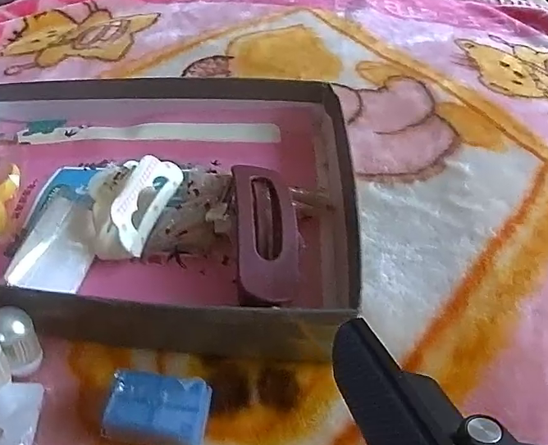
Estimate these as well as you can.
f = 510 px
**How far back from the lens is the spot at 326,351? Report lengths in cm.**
The depth is 24 cm.

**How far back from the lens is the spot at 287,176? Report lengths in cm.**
The depth is 35 cm.

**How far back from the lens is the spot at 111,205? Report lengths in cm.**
The depth is 27 cm.

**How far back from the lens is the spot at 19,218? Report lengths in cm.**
The depth is 30 cm.

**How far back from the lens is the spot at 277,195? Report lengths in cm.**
The depth is 28 cm.

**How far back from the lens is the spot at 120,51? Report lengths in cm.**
The depth is 52 cm.

